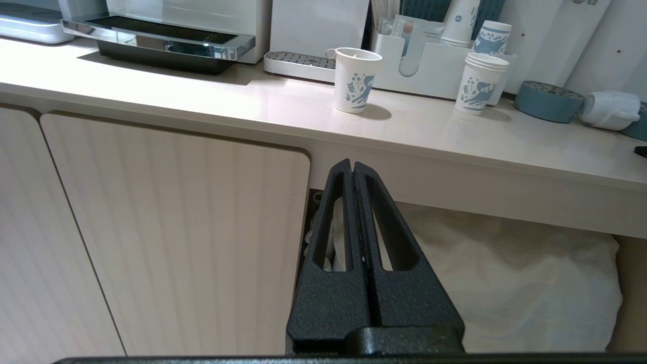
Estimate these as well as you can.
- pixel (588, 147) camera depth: 57.2 centimetres.
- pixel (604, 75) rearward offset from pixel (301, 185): 20.3 centimetres.
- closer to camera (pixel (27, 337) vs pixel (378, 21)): Pixel (378, 21).
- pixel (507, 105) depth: 71.8 centimetres.
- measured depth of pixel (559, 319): 75.9 centimetres.
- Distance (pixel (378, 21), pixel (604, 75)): 51.1 centimetres.
